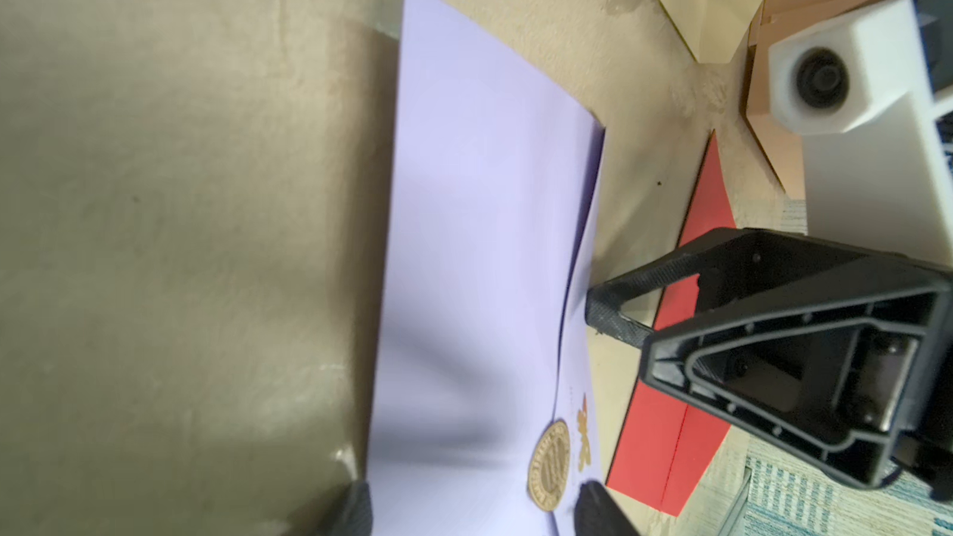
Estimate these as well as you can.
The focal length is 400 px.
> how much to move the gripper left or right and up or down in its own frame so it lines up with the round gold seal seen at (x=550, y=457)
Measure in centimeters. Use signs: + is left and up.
(-2.8, -4.0)
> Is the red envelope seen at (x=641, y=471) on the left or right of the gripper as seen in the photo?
right
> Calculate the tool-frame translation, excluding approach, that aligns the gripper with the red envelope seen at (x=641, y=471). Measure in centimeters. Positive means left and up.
(-9.8, -11.8)
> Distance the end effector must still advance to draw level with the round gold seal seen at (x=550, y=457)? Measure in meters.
0.045
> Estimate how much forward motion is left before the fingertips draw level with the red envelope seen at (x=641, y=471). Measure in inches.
3.9
